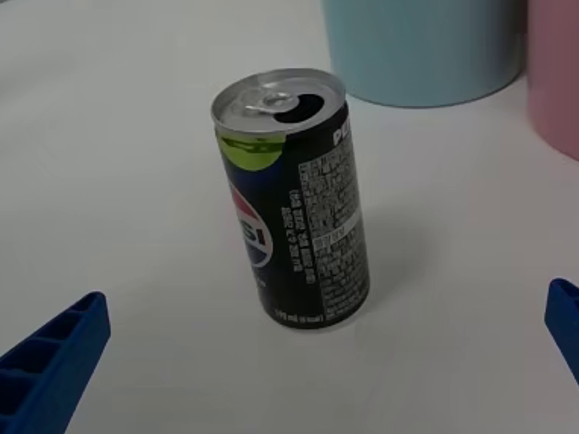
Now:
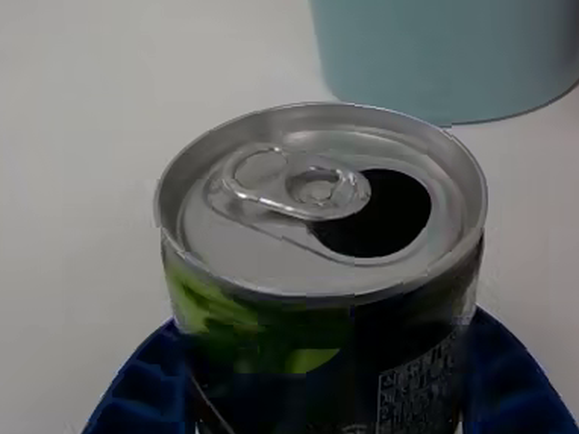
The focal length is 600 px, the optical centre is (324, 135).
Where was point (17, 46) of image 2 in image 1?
[105, 51]
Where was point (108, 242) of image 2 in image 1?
[184, 172]
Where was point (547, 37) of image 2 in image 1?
[482, 50]
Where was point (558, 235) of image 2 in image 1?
[472, 172]
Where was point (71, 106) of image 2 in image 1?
[151, 93]
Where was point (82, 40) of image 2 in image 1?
[155, 47]
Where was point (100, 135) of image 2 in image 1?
[174, 111]
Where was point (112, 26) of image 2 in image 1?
[177, 38]
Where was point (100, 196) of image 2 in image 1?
[177, 147]
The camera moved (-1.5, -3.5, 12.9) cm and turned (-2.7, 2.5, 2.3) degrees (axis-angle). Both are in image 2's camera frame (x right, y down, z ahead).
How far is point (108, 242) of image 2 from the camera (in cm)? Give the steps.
In image 1: (184, 172)
Lens distortion: small
Without the rotation = (184, 172) rotated by (2.7, -2.5, -2.3) degrees = (157, 150)
Disparity in y = 150 − 242 = -92 px
Pixels from centre = 150 − 135 = 15 px
Depth = (focal length × move down − pixels from centre × move ahead) ÷ disparity = (600 × (-3.5) − 15 × 12.9) ÷ (-92) = (-2100 − 193.5) ÷ (-92) = -2293.5 ÷ (-92) = 24.9 cm
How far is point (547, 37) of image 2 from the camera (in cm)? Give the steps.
In image 1: (482, 50)
Lens distortion: small
Without the rotation = (482, 50) rotated by (2.7, -2.5, -2.3) degrees = (451, 16)
Disparity in x = 451 − 547 = -96 px
Pixels from centre = 451 − 324 = 127 px
Depth = (focal length × move right − pixels from centre × move ahead) ÷ disparity = (600 × (-1.5) − 127 × 12.9) ÷ (-96) = (-900 − 1638.3) ÷ (-96) = -2538.3 ÷ (-96) = 26.4 cm
